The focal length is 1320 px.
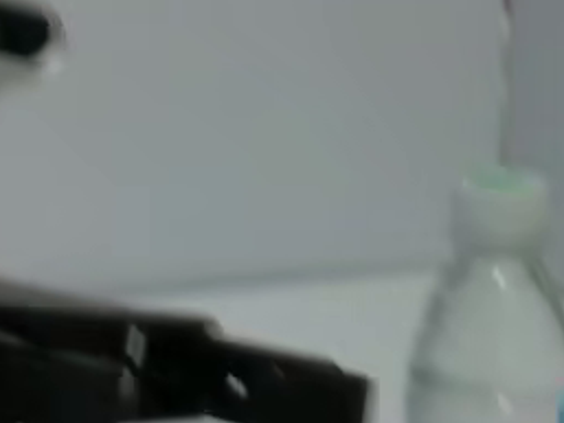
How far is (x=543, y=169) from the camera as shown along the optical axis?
0.910 meters

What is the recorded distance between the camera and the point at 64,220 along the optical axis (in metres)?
0.878

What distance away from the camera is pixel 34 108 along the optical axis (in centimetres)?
85.4

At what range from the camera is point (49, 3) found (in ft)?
2.747

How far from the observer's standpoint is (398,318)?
858 mm

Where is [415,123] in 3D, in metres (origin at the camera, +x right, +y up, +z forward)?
(0.095, 0.062, 0.935)

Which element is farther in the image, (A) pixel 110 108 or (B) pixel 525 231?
(A) pixel 110 108

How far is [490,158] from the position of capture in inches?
37.74

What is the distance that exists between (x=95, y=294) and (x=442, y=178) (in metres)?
0.258

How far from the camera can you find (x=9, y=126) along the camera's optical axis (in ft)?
2.794

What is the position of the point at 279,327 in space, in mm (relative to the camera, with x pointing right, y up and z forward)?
(-1, -73, 839)

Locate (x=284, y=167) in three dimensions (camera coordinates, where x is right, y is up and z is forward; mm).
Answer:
(1, 30, 914)

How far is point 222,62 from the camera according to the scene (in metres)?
0.882

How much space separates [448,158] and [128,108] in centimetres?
23.6

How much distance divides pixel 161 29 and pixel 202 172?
0.101 m

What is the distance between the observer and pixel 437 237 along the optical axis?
961 mm

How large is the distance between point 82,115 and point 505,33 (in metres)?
0.304

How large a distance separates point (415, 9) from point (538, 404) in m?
0.523

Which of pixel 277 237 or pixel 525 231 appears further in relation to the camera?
pixel 277 237

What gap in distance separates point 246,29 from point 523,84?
0.201 m
